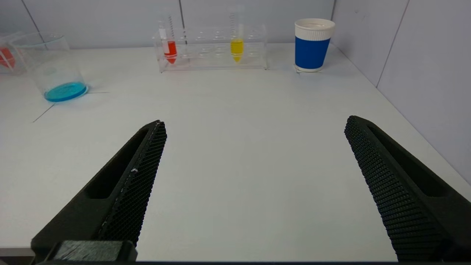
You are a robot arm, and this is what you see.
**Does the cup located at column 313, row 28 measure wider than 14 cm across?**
no

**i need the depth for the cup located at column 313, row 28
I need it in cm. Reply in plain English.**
Its depth is about 44.0 cm.

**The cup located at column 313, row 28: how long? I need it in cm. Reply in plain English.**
It's 10.8 cm long.

